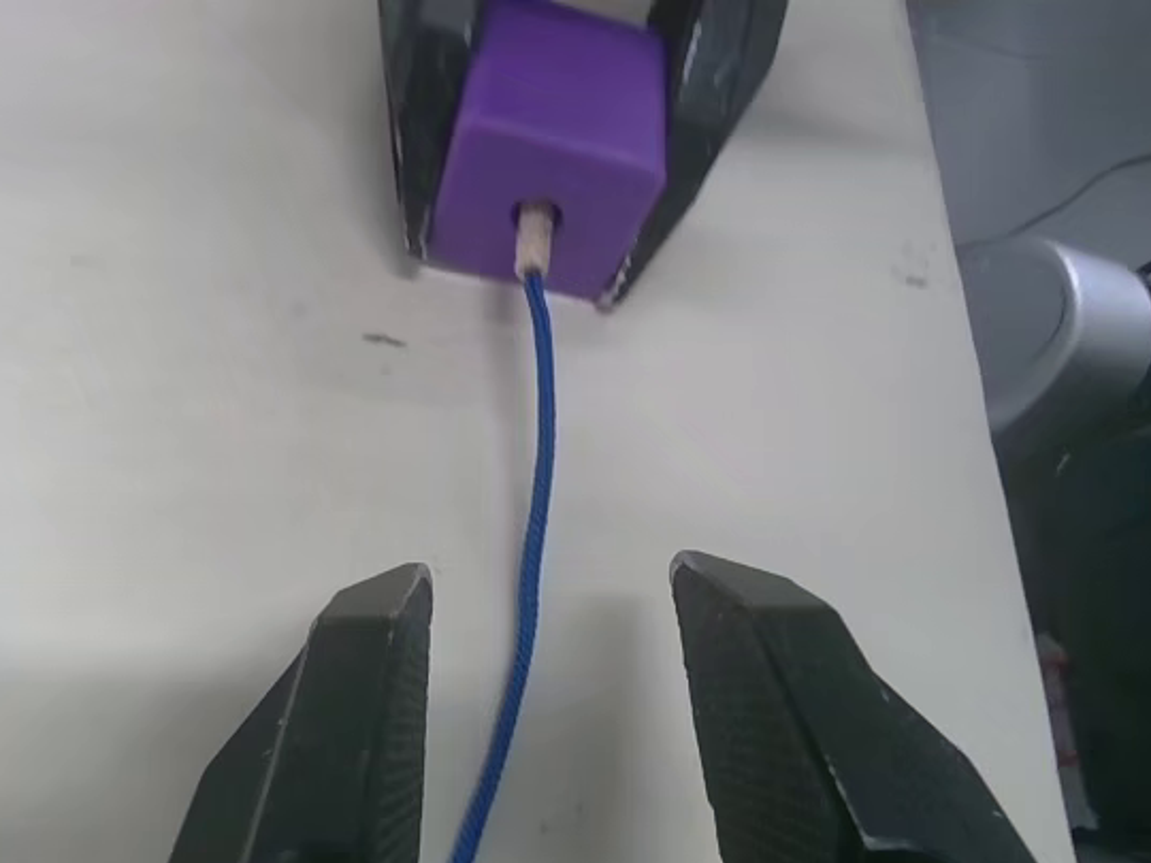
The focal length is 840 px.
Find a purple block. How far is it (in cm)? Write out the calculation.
Position in the image: (561, 105)
Opposite edges: (456, 125), (664, 174)
Size in pixels = √((664 - 456)² + (174 - 125)²) = 214 px
Physical size ≈ 2.8 cm
Distance = focal length × physical size / size in pixels = 840 × 2.8 / 214 = 11.0 cm
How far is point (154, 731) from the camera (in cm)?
10.2
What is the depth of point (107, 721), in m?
0.10
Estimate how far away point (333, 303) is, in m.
0.13
